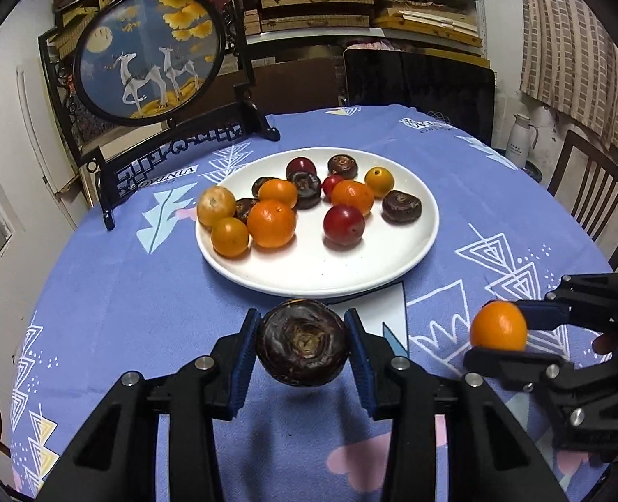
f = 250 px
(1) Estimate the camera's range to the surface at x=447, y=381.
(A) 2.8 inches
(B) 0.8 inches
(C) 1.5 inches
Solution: A
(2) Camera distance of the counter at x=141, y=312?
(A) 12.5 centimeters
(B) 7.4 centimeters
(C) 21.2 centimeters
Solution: C
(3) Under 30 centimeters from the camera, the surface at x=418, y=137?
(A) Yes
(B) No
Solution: B
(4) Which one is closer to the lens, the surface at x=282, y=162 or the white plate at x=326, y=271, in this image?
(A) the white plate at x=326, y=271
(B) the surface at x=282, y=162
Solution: A
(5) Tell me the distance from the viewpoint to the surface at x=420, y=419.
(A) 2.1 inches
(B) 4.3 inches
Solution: A
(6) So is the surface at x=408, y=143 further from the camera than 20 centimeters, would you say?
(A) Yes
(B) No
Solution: A
